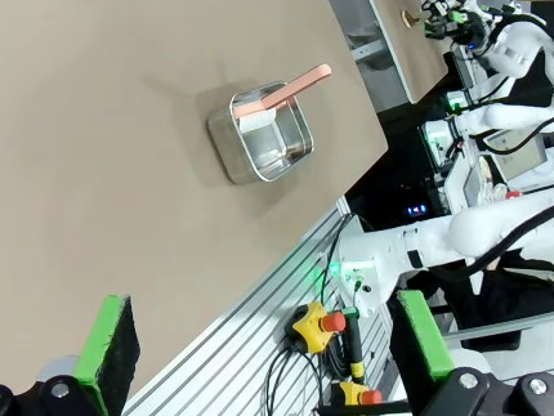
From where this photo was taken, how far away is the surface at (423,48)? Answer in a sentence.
I'd estimate 2.41 m.
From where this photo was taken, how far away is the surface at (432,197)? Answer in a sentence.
I'd estimate 2.23 m.
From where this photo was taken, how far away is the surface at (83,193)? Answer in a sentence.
I'd estimate 0.45 m.
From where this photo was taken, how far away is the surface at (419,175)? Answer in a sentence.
I'd estimate 2.18 m.
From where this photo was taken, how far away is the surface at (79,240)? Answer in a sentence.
I'd estimate 0.44 m.
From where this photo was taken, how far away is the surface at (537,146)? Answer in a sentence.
I'd estimate 2.75 m.
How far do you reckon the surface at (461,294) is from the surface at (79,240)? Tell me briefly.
Looks like 2.34 m.
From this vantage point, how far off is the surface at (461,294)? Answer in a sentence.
The depth is 2.39 m.
